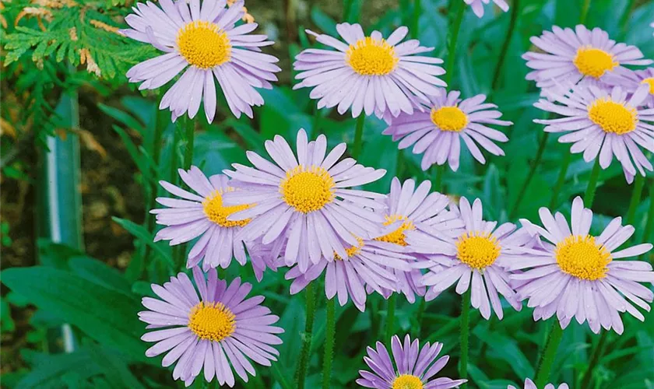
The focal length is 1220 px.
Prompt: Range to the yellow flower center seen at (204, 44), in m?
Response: 0.351 m.

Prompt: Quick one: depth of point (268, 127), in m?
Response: 0.579 m.

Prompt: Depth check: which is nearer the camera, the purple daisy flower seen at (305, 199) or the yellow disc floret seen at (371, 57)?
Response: The purple daisy flower.

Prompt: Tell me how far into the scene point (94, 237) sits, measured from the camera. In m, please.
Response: 0.592 m.

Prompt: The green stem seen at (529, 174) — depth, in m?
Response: 0.460 m.

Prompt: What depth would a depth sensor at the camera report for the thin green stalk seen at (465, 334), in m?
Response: 0.353 m.

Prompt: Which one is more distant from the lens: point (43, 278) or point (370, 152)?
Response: Point (370, 152).

